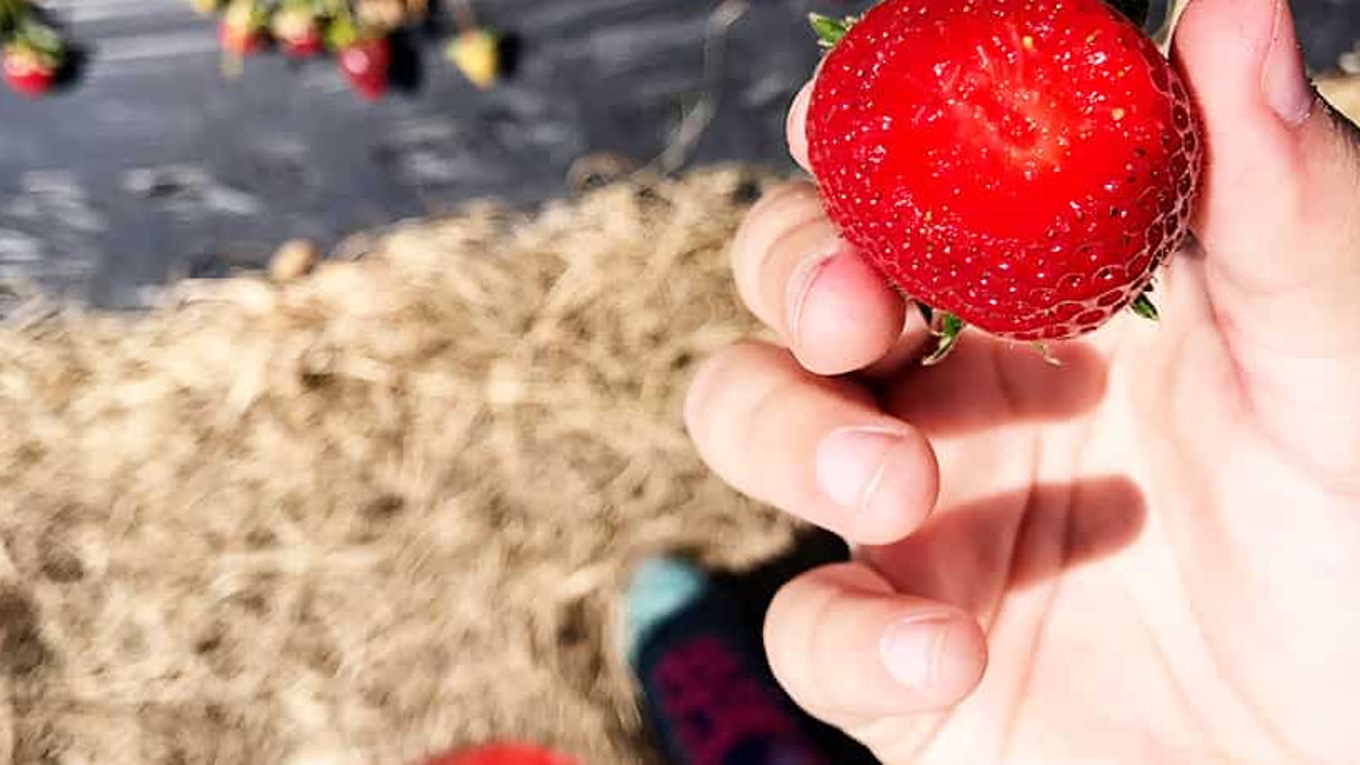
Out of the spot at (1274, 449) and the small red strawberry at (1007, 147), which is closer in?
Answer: small red strawberry at (1007, 147)
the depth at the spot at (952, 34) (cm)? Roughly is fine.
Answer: 17
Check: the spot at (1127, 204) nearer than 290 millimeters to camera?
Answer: Yes.
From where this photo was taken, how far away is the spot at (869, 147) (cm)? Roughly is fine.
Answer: 17
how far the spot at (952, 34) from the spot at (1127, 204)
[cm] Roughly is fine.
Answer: 2
